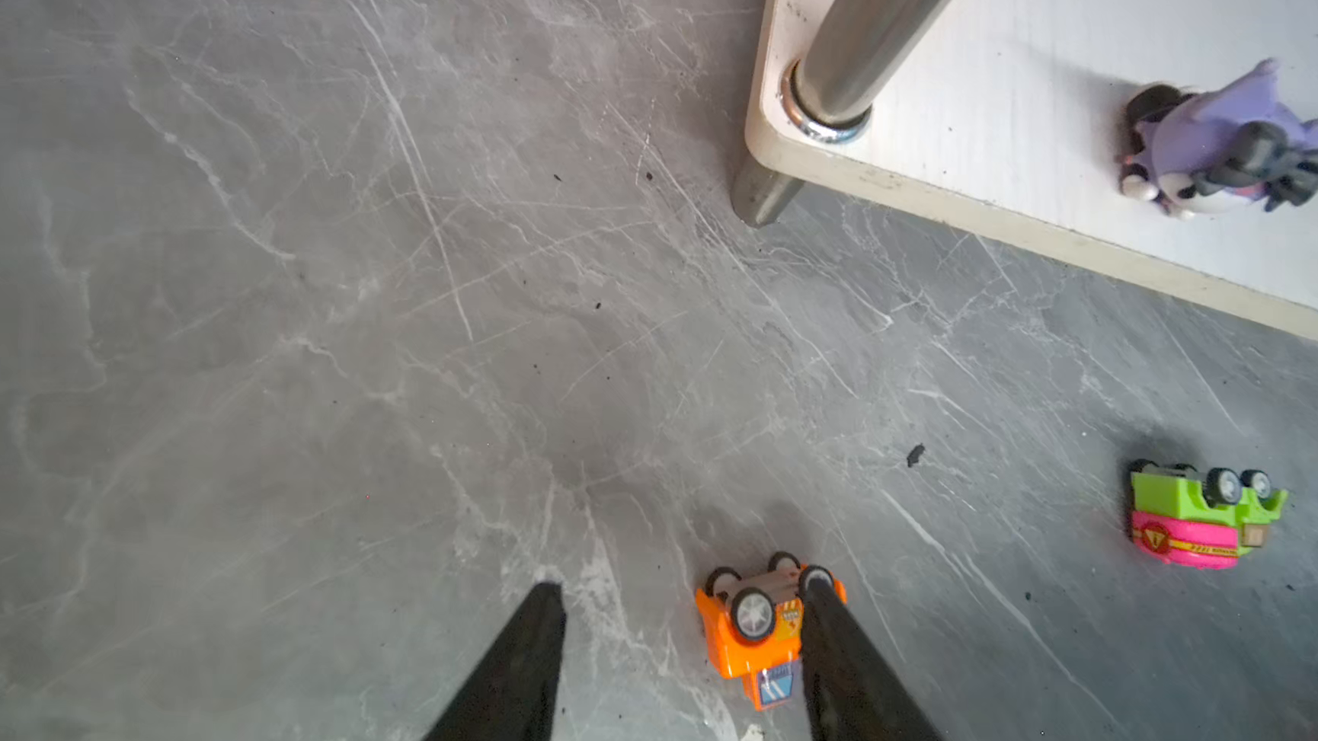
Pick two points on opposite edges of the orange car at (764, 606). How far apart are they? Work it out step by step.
Real size ~ 4.6 cm
Edges: (724, 677), (794, 556)
Size in the image = sqrt((794 - 724)**2 + (677 - 556)**2) = 140 px
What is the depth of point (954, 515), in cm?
20.4
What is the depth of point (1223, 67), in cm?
20.9
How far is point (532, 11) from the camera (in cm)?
22.5
